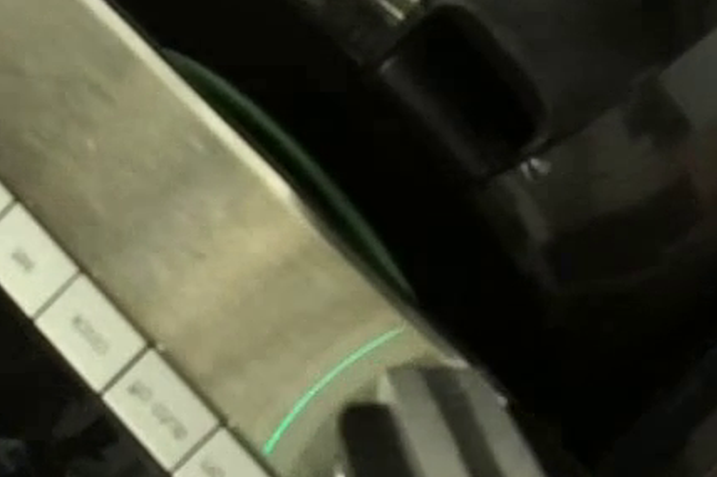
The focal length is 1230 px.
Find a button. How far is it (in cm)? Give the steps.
Pixel: (156, 405)
Edges: (124, 371), (194, 446)
Apparent span = √((194 − 124)² + (446 − 371)²) = 103 px
Actual span ≈ 1.5 cm
Depth = focal length × actual span / apparent span = 1230 × 1.5 / 103 = 17.9 cm
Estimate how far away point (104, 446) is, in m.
0.18
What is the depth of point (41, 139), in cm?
19.8
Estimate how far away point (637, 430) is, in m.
0.24
